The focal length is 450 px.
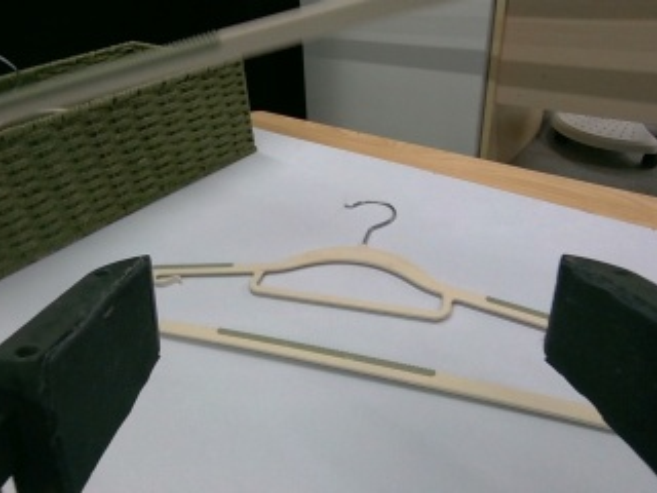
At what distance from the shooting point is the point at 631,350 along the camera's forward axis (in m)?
0.077

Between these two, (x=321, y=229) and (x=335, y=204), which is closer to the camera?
(x=321, y=229)

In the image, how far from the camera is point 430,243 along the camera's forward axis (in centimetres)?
38.3

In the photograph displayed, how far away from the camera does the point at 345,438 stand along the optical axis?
24.4 centimetres

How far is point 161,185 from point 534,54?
4.128 ft

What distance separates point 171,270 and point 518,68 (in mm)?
1345

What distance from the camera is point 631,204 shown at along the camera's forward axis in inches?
17.38

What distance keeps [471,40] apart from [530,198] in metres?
1.152

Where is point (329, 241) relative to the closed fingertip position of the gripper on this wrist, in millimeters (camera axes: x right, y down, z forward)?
(-4, -11, 287)

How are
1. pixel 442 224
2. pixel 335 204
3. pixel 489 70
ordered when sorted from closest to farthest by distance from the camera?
pixel 442 224 → pixel 335 204 → pixel 489 70

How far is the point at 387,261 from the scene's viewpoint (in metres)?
0.364

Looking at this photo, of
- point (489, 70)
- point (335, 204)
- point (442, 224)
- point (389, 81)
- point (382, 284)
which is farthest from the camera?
point (389, 81)

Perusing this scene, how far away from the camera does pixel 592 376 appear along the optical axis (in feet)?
0.283

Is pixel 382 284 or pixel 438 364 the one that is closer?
pixel 438 364

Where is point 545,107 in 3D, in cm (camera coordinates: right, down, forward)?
(66.2, -42.4, 138.5)

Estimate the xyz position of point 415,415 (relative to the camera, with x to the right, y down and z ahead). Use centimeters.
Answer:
(4.9, 9.6, 25.3)

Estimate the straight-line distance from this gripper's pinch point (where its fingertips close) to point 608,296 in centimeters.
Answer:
5.5

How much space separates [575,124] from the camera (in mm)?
1743

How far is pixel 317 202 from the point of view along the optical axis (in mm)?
456

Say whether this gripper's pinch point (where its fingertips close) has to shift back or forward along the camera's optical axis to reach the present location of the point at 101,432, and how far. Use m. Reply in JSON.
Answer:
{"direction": "back", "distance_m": 0.042}

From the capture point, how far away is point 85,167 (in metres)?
0.418

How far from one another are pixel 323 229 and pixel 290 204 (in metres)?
0.061

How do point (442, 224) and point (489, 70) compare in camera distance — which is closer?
point (442, 224)

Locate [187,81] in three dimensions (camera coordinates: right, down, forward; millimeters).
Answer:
(-150, -176, 469)

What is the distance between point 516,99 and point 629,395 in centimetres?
153.2

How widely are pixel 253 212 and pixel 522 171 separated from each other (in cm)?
30.7

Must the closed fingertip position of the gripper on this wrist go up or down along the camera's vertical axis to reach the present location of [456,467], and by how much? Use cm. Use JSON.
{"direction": "down", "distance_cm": 10.5}
